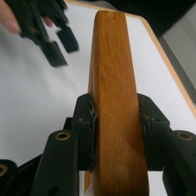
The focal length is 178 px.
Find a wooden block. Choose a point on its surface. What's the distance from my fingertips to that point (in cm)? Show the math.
Where the fingertips would meet: pixel (111, 108), depth ≈ 11.2 cm
Wooden block: pixel (110, 61), depth ≈ 10.2 cm
Ahead = object depth - fingertip depth = 10.2 - 11.2 = -1.0 cm
Right of the fingertips ≈ -0.1 cm
Down from the fingertips ≈ -2.7 cm
Straight-line distance = √(ahead² + right² + down²) = √((-1.0)² + (-0.1)² + (-2.7)²) = 2.9 cm
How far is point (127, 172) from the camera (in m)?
0.072
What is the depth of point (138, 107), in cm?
8.9
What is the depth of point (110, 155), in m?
0.075
